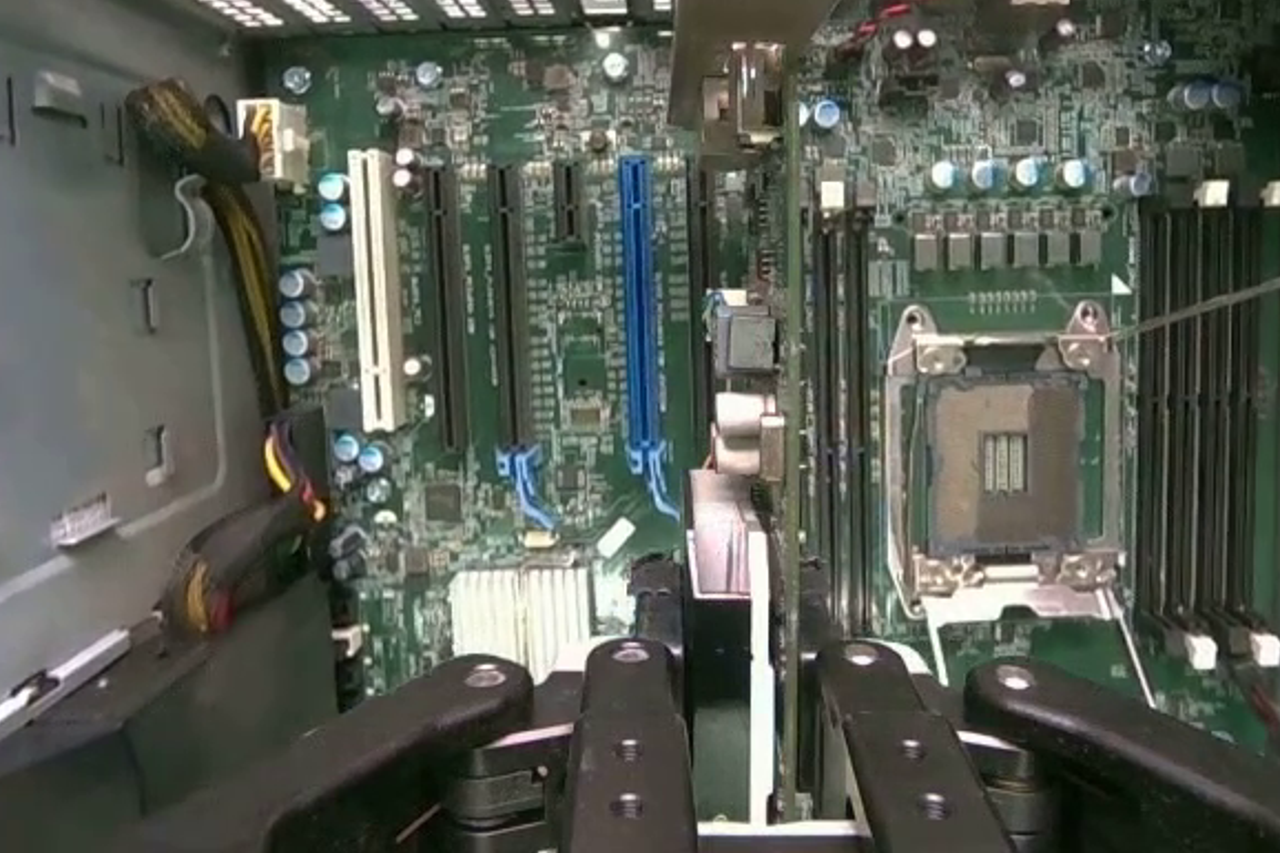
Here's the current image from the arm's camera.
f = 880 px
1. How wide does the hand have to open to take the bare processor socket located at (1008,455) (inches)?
3.1 inches
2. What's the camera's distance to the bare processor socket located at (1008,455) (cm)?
28.1 centimetres
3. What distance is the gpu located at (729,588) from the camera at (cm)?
12.3 centimetres
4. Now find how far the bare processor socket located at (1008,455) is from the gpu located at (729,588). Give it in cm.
18.6 centimetres
